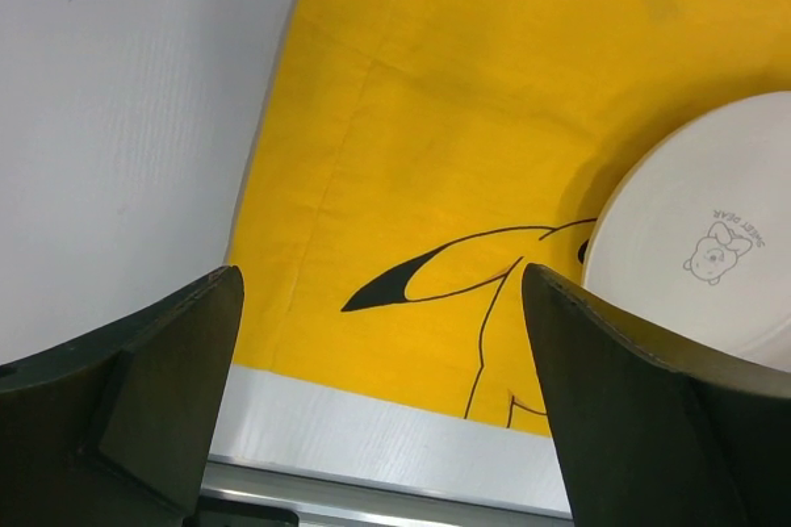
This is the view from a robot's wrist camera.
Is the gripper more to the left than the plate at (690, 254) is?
Yes.
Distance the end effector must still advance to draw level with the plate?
10.2 centimetres.
